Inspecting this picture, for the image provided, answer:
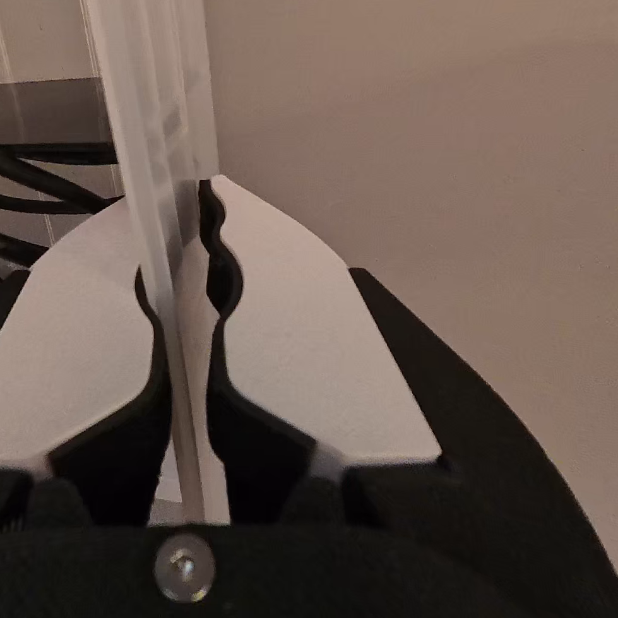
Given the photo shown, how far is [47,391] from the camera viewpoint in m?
0.07

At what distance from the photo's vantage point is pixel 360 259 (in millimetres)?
236

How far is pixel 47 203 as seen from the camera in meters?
0.16

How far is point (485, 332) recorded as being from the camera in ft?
0.81

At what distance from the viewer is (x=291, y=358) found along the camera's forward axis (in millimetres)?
82

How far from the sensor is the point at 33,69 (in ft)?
0.57

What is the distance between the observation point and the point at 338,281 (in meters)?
0.10

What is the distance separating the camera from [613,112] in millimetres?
199

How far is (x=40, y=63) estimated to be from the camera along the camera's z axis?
0.571ft
